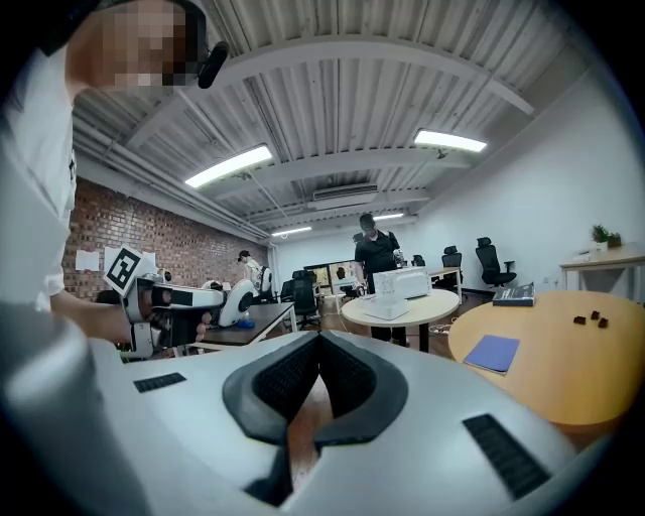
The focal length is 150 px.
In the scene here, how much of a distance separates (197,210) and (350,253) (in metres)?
4.409

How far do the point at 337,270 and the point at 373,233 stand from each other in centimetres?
372.9

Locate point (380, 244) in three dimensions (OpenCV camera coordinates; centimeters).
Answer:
(68.6, -14.1, 164.0)

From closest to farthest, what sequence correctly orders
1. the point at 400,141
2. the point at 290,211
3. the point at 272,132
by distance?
1. the point at 272,132
2. the point at 400,141
3. the point at 290,211

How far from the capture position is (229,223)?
11.318ft

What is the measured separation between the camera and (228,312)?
3.442ft

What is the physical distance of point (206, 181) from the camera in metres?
1.564

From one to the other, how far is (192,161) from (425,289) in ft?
11.228

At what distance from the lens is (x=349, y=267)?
16.836ft

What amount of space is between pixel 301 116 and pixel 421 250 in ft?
17.304

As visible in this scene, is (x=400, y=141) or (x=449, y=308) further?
(x=400, y=141)

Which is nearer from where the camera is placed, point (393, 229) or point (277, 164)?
point (277, 164)

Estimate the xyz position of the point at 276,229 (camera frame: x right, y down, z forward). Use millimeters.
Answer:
(-1464, -950, 5092)

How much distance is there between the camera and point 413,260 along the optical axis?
379.7cm

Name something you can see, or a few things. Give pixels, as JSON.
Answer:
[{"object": "book", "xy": [493, 354]}]

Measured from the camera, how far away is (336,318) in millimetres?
3262

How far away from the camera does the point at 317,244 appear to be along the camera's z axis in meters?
5.173

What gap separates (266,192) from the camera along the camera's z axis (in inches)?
103.20
